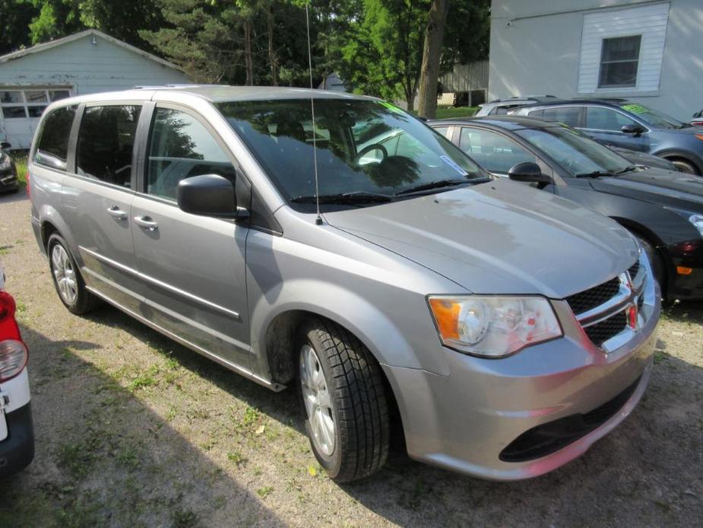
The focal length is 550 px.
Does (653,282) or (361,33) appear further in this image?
(361,33)

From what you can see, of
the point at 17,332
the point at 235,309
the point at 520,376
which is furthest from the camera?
the point at 235,309

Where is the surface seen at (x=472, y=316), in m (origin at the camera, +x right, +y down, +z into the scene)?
(0.46, 0.20, 2.11)

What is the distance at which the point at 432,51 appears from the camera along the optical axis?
44.8 ft

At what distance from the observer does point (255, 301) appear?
9.06 feet

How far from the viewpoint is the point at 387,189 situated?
3012 millimetres

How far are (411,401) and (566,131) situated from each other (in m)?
4.55

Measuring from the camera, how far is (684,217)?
170 inches

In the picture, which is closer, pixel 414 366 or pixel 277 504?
pixel 414 366

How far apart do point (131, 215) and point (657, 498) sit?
3.27m

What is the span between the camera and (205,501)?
8.57 ft

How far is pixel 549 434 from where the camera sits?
2.21 metres

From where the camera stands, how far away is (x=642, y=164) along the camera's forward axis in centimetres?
618

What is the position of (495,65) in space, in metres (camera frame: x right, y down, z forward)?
(4.38, -6.05, 16.83)

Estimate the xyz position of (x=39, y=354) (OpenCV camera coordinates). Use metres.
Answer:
(-2.36, 0.69, 4.17)

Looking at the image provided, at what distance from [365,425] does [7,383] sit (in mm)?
1555

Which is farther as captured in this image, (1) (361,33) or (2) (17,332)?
(1) (361,33)

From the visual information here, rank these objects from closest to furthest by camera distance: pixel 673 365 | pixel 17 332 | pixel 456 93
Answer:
pixel 17 332
pixel 673 365
pixel 456 93

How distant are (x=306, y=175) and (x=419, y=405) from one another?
52.2 inches

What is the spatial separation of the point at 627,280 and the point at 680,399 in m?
1.24

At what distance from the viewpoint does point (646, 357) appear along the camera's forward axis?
8.46 feet

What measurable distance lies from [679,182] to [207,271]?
166 inches

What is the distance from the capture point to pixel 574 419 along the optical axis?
225 centimetres
